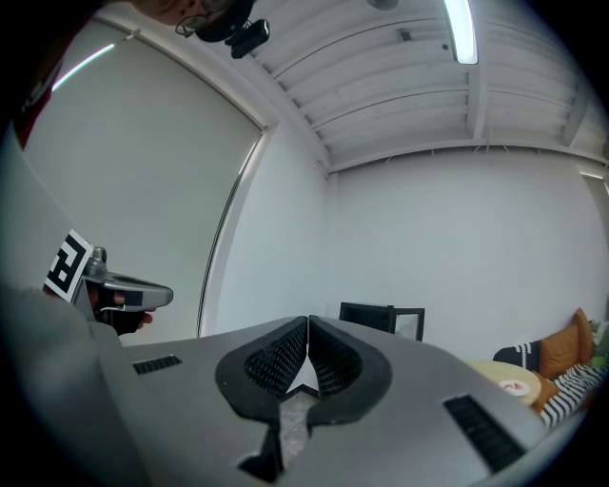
The distance separating the fridge located at column 381, row 316 and the spot at pixel column 408, row 193 is roughly 145cm.
Looking at the spot at pixel column 408, row 193 and the spot at pixel column 434, row 296, what sits nearer the lens is the spot at pixel column 434, row 296.
The camera depth at the fridge located at column 381, row 316 is 94cm.
In terms of distance to the camera, between the spot at pixel column 412, row 311 and the spot at pixel column 416, row 217 the larger belongs to the spot at pixel column 416, row 217.
